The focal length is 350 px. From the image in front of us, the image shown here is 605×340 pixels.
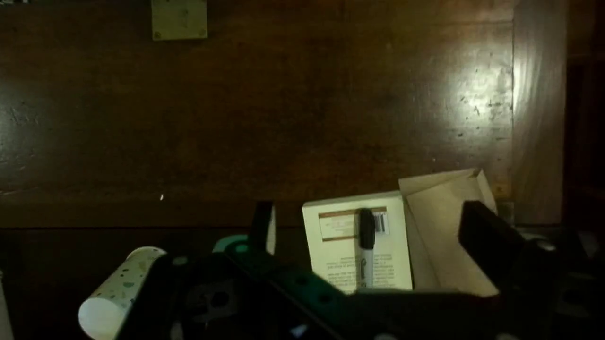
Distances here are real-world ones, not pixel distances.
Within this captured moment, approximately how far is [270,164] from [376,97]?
0.165 meters

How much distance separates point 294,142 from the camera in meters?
0.463

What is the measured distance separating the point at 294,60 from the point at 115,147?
0.285 m

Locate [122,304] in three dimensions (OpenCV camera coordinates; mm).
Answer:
(-219, 159, 416)

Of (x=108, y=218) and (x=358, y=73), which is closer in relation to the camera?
(x=358, y=73)

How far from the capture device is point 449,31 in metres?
0.420

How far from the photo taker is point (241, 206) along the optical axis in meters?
0.485

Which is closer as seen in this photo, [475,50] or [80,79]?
[475,50]

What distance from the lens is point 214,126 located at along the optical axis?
474mm

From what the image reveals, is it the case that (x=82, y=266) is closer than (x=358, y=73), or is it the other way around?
(x=358, y=73)

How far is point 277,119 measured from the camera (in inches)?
18.20

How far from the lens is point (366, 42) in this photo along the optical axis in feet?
1.426

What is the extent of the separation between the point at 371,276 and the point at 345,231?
2.60 inches

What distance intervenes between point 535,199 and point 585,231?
7.8 cm

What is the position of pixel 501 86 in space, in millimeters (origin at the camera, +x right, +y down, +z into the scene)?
(240, -105, 422)

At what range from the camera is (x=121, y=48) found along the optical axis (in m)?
0.477

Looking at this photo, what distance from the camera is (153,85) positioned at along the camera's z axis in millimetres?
478

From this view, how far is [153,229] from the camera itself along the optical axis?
0.509 m

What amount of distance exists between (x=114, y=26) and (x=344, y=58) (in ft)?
1.044

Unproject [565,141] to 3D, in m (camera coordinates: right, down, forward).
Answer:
(0.330, -0.039, 0.439)

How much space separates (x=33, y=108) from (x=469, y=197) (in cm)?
62.1
